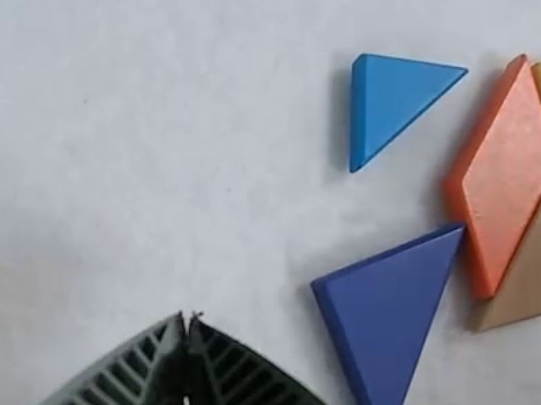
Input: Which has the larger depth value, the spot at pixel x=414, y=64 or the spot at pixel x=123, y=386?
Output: the spot at pixel x=414, y=64
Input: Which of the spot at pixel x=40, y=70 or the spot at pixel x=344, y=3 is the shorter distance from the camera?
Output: the spot at pixel x=40, y=70
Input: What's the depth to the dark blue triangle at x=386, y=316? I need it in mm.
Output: approx. 165 millimetres
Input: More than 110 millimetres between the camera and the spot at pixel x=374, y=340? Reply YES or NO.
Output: YES
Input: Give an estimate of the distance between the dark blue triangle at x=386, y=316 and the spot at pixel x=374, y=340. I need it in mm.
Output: approx. 7 millimetres
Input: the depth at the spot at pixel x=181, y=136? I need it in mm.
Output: approx. 169 millimetres
